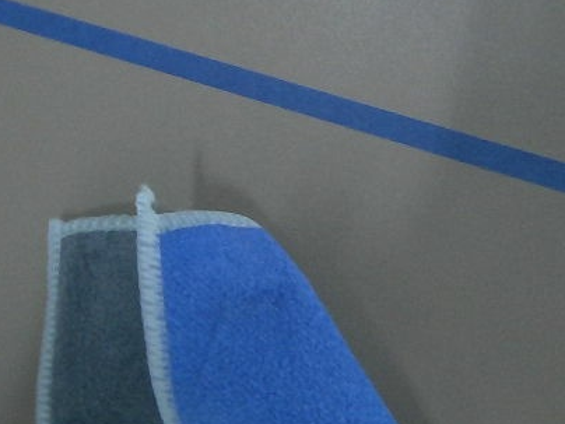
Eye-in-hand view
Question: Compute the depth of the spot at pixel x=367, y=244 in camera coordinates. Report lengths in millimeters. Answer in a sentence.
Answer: The photo places the spot at pixel x=367, y=244 at a depth of 229 mm.

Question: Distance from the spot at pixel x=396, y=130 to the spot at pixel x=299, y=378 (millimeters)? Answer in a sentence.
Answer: The spot at pixel x=299, y=378 and the spot at pixel x=396, y=130 are 92 mm apart.

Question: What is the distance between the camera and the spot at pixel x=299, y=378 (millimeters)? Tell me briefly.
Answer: The spot at pixel x=299, y=378 sits 204 mm from the camera.

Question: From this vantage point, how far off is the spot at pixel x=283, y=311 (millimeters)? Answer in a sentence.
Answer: The spot at pixel x=283, y=311 is at a depth of 211 mm.

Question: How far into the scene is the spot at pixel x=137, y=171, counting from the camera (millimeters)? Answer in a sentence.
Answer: The camera sees the spot at pixel x=137, y=171 at a depth of 240 mm.

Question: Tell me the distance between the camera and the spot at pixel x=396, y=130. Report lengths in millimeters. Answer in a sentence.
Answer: In this image, the depth of the spot at pixel x=396, y=130 is roughly 230 mm.

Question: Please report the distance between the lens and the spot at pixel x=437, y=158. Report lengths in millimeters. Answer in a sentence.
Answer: Along the camera's viewing axis, the spot at pixel x=437, y=158 is 228 mm out.

